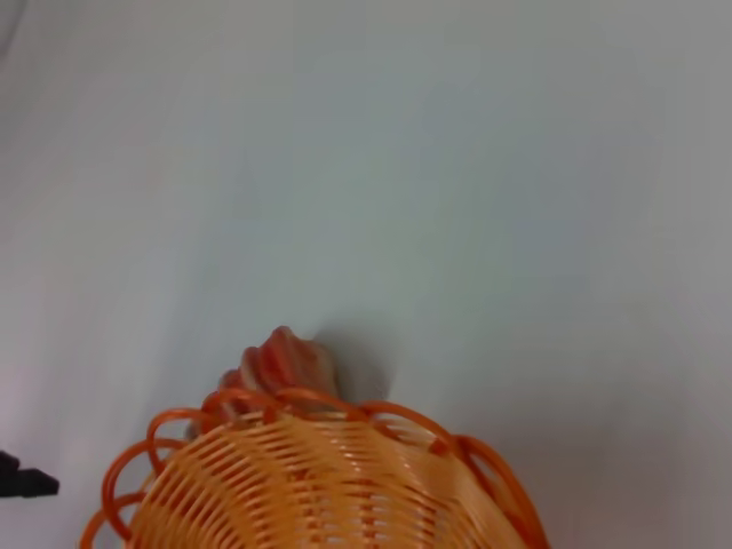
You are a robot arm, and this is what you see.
Depth-wise, which is further back, pixel x=646, y=349 or pixel x=307, y=252? Use a full sentence.
Checking pixel x=646, y=349 against pixel x=307, y=252, the farther from the camera turns out to be pixel x=307, y=252.
Depth-wise, which is further back, pixel x=374, y=370 or pixel x=670, y=353? Use a full sentence.
Checking pixel x=374, y=370 against pixel x=670, y=353, the farther from the camera turns out to be pixel x=374, y=370.
Depth-wise, which is further back, pixel x=470, y=49 or pixel x=162, y=96? Use a full sentence.
Checking pixel x=470, y=49 against pixel x=162, y=96, the farther from the camera turns out to be pixel x=162, y=96.
